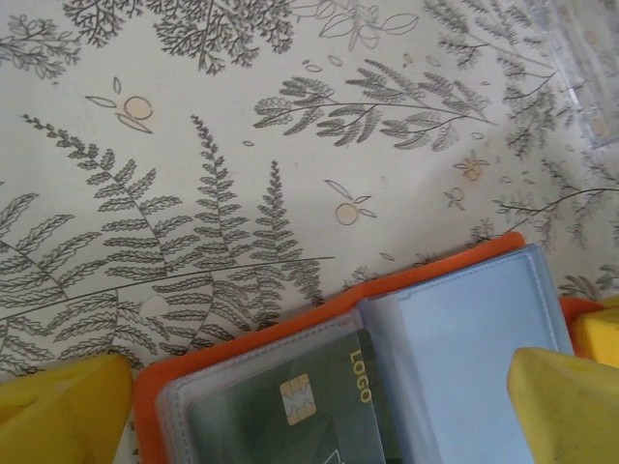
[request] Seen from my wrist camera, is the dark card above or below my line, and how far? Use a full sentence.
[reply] In the gripper frame, the vertical correction needed to align with the dark card is 0.5in down.
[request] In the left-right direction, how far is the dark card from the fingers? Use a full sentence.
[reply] Compared with the fingertips, the dark card sits off to the side by 0.1in left.
